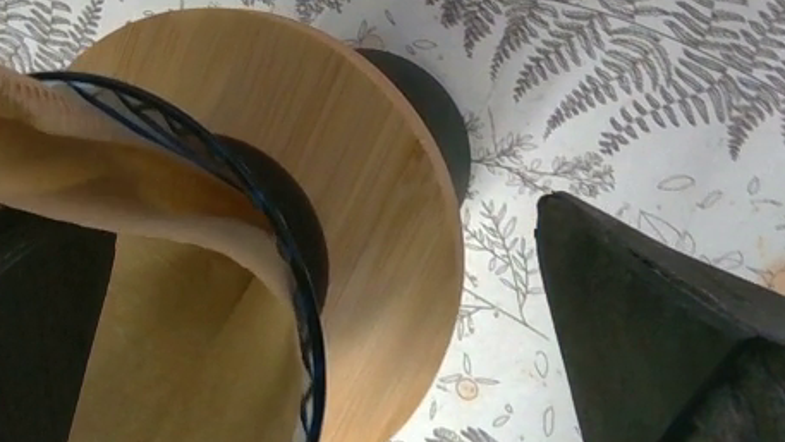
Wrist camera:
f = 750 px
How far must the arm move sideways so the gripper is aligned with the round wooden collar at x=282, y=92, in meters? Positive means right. -0.010
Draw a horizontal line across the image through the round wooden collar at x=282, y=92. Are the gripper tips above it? no
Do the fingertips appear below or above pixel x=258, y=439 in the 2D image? above
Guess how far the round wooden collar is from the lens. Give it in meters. 0.169
